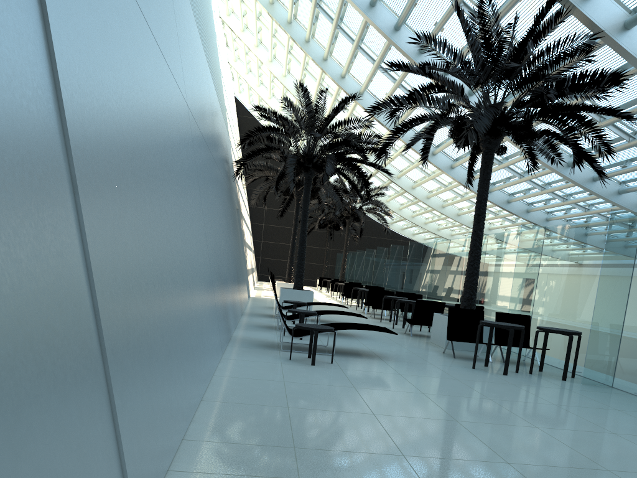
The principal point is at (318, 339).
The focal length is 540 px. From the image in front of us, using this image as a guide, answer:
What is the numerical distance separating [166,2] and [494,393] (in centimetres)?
600

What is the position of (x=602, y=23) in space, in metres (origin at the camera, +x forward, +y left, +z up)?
(10.39, -5.44, 6.05)

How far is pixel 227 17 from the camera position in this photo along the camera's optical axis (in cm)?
2658

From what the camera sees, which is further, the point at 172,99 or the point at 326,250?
the point at 326,250

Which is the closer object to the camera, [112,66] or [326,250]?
[112,66]

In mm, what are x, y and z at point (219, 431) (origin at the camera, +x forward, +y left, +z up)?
(4147, 754, -700)

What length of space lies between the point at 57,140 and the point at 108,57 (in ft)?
4.09

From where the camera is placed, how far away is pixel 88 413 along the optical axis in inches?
84.0

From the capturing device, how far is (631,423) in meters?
5.98

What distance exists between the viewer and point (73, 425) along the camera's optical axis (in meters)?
1.96

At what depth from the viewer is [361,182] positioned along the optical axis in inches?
643

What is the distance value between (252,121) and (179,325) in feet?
127

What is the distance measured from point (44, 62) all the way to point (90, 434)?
4.82ft

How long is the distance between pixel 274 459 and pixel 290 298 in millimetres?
12746

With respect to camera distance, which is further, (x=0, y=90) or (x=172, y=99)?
(x=172, y=99)

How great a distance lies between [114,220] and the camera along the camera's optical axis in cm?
279

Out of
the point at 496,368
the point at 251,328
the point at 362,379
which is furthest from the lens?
the point at 251,328

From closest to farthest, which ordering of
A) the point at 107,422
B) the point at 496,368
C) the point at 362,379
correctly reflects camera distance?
the point at 107,422, the point at 362,379, the point at 496,368

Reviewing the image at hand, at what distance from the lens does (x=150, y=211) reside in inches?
148

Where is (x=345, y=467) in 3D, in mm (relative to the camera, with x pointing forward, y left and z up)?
(3668, -183, -864)

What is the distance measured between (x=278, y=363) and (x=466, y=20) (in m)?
7.45

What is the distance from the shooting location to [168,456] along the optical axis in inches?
132

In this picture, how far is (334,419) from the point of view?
4848 millimetres
